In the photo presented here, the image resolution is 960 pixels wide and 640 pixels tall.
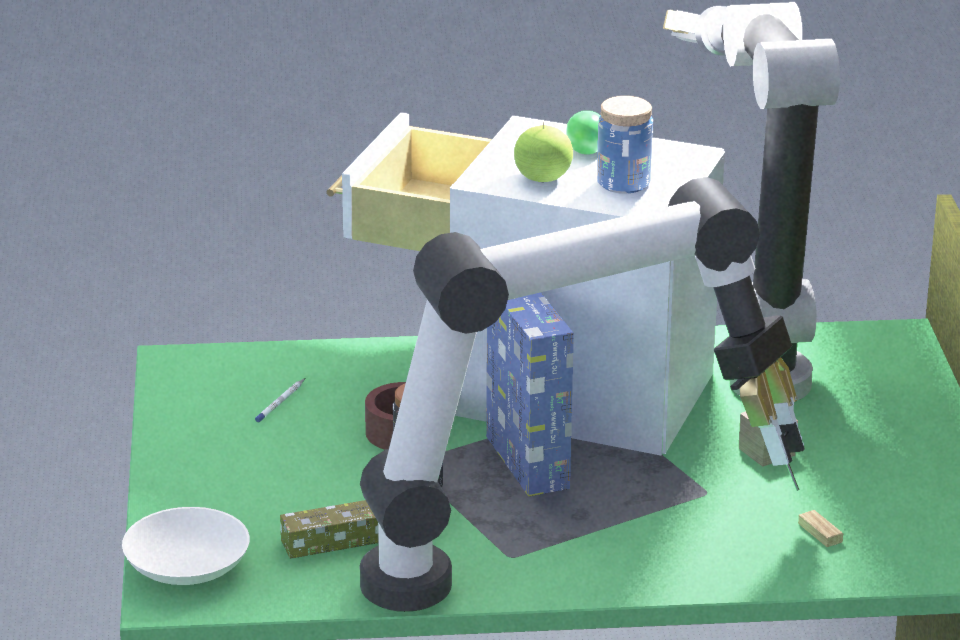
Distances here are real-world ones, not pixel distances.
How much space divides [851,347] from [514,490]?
60.8 cm

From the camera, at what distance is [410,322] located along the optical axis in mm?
5297

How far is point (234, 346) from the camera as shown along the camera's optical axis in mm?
3821

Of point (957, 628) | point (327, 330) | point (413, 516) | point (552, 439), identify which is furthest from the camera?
point (327, 330)

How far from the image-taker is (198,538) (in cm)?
337.9

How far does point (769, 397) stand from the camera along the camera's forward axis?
11.027 feet

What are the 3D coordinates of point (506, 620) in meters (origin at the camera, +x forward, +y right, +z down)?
(3.260, 0.032, 0.358)

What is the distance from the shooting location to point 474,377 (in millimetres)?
3618

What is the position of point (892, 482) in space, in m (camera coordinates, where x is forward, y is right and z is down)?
(3.516, 0.530, 0.209)

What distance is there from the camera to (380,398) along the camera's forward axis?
3620 millimetres

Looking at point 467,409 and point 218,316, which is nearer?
point 467,409

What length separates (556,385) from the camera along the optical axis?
11.206ft

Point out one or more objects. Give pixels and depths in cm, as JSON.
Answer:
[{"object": "jar", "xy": [624, 144], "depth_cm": 344.7}, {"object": "block", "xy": [820, 528], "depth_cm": 339.3}]

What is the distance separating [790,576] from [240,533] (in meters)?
0.674

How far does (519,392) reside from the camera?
344.6cm

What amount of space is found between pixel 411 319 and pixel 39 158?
3.590 ft

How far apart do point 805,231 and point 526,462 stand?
0.489m

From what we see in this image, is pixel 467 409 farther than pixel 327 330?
No
